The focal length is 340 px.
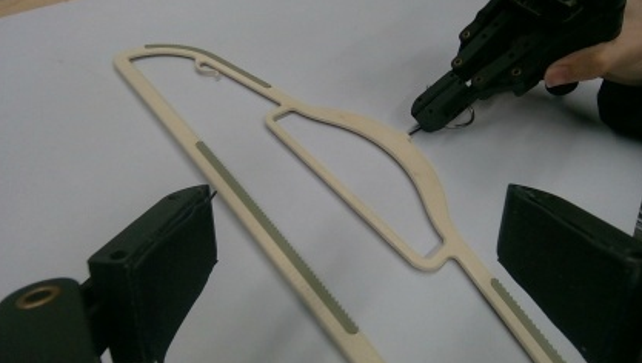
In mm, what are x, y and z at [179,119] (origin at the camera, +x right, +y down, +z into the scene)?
(-100, -44, 235)

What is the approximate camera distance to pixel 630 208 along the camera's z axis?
219mm

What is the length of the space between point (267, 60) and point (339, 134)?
107 millimetres

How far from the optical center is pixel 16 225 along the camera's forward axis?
0.176m

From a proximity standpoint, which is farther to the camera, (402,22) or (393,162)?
(402,22)

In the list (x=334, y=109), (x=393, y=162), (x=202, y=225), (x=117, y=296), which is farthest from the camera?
(x=334, y=109)

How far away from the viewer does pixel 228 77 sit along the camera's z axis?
27.2 cm

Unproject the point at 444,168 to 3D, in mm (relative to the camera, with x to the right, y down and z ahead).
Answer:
(85, -9, 229)

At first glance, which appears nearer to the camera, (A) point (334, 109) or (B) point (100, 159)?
(B) point (100, 159)

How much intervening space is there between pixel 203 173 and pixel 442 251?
0.487ft

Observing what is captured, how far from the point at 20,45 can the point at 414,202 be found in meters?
0.340

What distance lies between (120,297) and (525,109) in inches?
12.30

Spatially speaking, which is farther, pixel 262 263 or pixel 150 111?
pixel 150 111

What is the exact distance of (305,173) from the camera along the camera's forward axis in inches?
8.50

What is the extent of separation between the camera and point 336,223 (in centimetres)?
19.4

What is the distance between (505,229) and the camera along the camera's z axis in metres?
0.092

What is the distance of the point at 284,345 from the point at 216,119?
16.0 cm

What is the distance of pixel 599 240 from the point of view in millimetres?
66

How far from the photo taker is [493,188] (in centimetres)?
22.1

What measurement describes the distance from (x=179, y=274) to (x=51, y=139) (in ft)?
0.672

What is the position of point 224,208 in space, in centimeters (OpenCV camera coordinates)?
(-5.6, 1.6, 19.4)

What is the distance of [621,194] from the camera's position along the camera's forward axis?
226mm

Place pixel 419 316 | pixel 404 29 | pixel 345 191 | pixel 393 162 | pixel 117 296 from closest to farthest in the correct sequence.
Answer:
pixel 117 296, pixel 419 316, pixel 345 191, pixel 393 162, pixel 404 29
